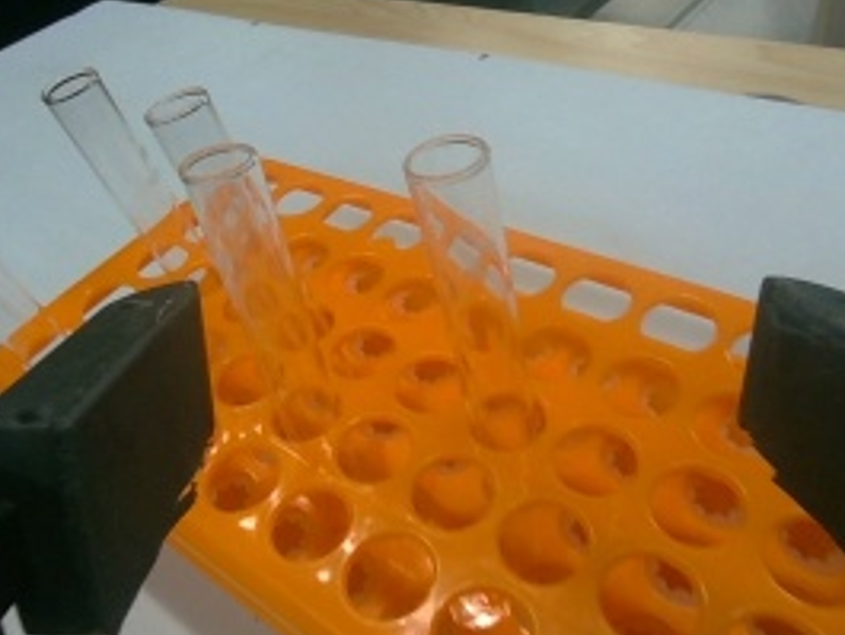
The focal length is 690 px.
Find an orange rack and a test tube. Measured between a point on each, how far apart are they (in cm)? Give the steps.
Orange rack: at (594, 569), depth: about 13.4 cm
Test tube: at (221, 173), depth: about 12.9 cm
Gap across the image: about 10.4 cm
Depth gap = 13.4 - 12.9 = 0.5 cm
Total distance = sqrt(gap across the image^2 + depth gap^2) = sqrt(10.4^2 + 0.5^2) = 10.4 cm
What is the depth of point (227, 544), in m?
0.151
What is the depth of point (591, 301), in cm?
19.6
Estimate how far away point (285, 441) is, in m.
0.169
